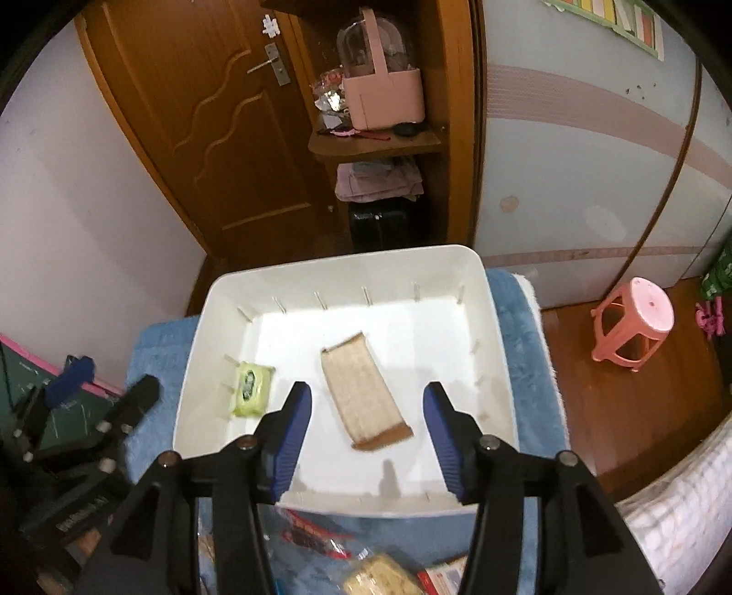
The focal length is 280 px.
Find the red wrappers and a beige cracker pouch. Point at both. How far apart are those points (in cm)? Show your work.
Red wrappers: at (316, 536), depth ≈ 19.1 cm
Beige cracker pouch: at (364, 389), depth ≈ 28.8 cm
Difference in the image plane ≈ 12.8 cm
Depth difference = 28.8 - 19.1 = 9.7 cm
Total distance = √(difference in the image plane² + depth difference²) = √(12.8² + 9.7²) = 16.1 cm
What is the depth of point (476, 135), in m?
0.431
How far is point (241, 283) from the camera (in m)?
0.324
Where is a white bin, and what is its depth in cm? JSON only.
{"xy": [485, 293], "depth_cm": 24.2}
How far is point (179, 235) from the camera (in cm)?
121.6
